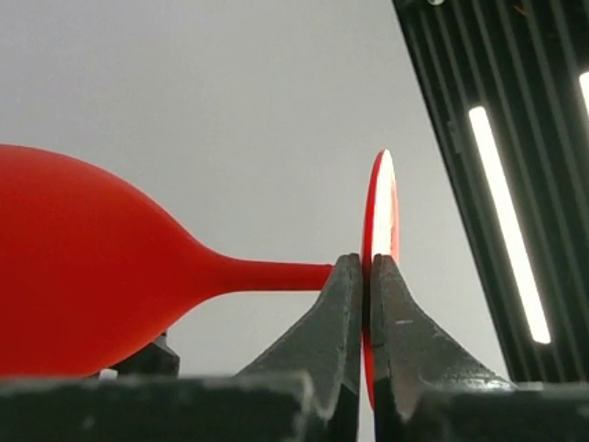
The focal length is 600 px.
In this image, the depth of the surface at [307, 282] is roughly 161 millimeters.
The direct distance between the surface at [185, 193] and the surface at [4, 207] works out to 720 millimeters.
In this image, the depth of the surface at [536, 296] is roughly 2585 millimeters.
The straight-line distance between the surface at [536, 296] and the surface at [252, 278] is 2674 millimeters.
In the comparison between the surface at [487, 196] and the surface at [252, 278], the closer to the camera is the surface at [252, 278].
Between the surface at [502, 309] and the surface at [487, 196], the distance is 576 millimeters.
